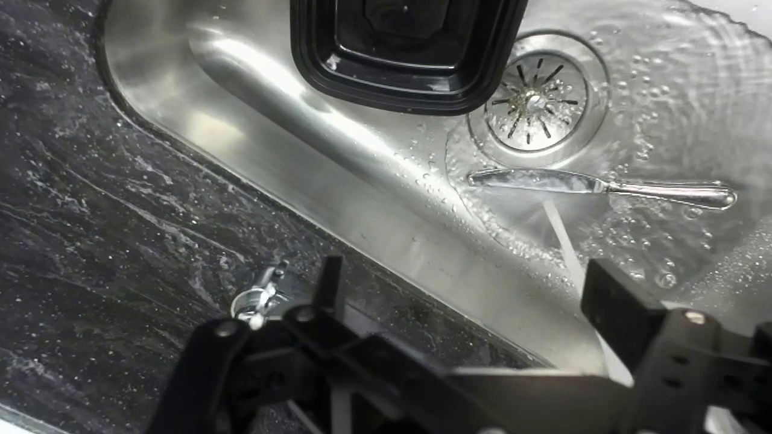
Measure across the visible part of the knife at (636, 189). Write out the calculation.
True span ≈ 23.0 cm
Endpoints: (467, 177), (736, 197)
Span in pixels = √((736 - 467)² + (197 - 177)²) = 270 px
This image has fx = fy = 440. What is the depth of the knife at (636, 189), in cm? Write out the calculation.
Distance from the camera = focal length × true span / span in pixels = 440 × 23.0 / 270 = 37.5 cm
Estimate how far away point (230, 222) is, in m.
0.28
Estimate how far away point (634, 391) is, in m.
0.08
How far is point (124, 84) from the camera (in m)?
0.26
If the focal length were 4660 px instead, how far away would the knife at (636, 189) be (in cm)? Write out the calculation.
Distance from the camera = focal length × true span / span in pixels = 4660 × 23.0 / 270 = 397.0 cm
